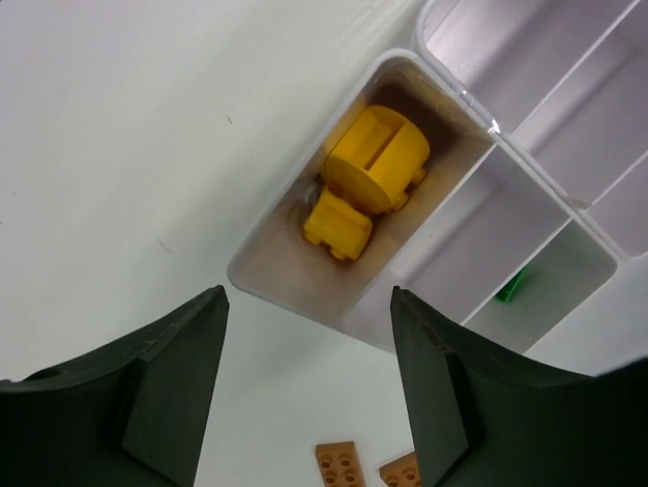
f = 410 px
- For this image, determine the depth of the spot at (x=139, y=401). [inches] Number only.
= 3.2
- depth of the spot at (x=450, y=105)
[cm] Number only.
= 13.4
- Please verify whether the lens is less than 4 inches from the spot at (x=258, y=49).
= No.
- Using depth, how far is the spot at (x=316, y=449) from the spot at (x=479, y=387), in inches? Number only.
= 12.0
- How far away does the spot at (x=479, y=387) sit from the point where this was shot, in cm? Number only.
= 6.4
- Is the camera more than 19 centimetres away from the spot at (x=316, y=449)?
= Yes.
